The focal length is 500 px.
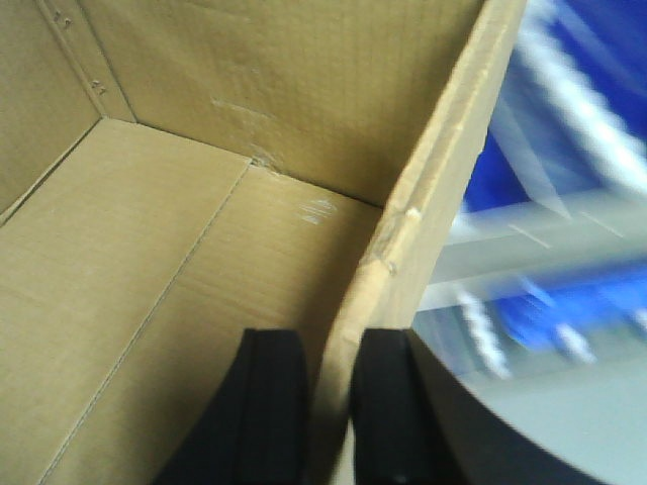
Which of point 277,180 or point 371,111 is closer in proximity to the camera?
point 371,111

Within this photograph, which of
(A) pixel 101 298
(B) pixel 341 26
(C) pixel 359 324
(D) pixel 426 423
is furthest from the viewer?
(A) pixel 101 298

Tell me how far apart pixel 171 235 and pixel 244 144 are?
0.283 feet

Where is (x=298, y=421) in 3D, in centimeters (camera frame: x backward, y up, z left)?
(-8.1, -3.1, 0.4)

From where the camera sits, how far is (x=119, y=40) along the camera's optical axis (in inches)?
13.34

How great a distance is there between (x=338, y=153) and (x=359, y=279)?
22.8 centimetres

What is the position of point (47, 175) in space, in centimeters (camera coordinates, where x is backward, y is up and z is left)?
(-38.8, 4.0, 21.3)

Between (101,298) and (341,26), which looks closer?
(341,26)

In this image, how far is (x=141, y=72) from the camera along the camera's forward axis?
0.357 metres

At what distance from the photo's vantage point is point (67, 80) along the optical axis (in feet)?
1.233

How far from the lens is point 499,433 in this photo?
2.87 inches

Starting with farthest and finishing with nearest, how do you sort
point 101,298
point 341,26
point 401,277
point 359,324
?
point 101,298 > point 341,26 > point 401,277 > point 359,324

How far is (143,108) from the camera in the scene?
0.397 metres

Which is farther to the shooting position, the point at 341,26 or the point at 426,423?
the point at 341,26

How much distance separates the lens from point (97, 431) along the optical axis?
0.278 metres

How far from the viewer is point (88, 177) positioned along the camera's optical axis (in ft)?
1.270

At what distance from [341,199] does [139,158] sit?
0.166m

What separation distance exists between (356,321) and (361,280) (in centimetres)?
1.0

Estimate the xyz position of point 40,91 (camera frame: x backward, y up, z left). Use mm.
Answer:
(-359, 97, 201)

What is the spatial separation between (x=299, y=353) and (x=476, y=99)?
9.5 centimetres

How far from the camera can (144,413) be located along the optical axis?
28.2 centimetres

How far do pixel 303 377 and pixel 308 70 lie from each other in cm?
22.8

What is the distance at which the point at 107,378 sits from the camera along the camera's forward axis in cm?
29.5
